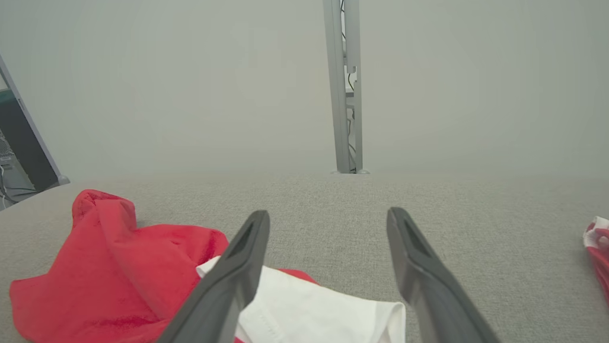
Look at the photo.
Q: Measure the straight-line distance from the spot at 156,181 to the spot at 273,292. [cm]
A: 44.8 centimetres
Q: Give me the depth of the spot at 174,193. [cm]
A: 48.0 centimetres
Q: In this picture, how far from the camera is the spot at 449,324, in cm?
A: 6.0 centimetres
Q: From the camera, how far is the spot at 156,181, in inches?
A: 21.6 inches
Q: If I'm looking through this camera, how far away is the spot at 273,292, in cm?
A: 17.9 centimetres
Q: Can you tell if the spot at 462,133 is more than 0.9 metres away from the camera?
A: no
